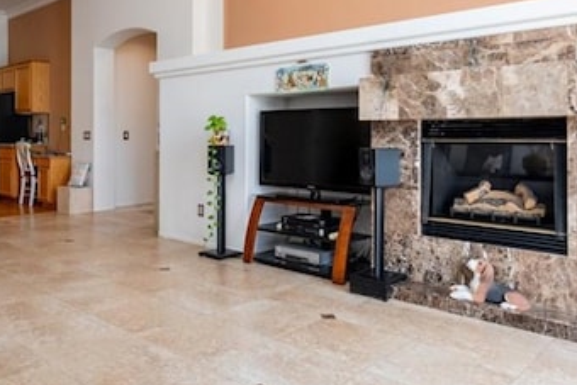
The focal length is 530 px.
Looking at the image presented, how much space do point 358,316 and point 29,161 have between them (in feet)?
21.1

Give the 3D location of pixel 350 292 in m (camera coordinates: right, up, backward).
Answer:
(0.42, -0.71, -4.11)

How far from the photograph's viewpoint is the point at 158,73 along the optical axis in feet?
18.7

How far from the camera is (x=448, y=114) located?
12.6ft

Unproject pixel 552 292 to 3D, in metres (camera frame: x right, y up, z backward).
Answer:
(1.56, -0.58, -3.64)

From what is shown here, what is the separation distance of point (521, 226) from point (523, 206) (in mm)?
137

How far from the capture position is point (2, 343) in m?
2.83

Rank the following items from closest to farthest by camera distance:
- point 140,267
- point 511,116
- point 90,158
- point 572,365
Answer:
point 572,365 → point 511,116 → point 140,267 → point 90,158

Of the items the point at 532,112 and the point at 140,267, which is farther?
the point at 140,267

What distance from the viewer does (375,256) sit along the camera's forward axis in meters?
4.07

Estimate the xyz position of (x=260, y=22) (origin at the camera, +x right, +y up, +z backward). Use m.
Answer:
(-0.31, 1.85, -5.67)

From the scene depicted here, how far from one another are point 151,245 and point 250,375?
3.08 meters

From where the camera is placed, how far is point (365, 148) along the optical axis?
414 cm

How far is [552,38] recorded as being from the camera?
3.46m

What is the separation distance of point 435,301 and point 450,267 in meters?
0.33

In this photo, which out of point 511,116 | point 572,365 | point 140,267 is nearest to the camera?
point 572,365

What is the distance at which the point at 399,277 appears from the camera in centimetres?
412

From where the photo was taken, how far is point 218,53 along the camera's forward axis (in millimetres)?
5083

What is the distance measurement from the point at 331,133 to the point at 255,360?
2250 mm

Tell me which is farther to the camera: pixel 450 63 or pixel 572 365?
pixel 450 63

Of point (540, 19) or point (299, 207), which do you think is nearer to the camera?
point (540, 19)

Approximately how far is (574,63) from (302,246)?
8.01ft

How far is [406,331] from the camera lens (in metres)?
3.38
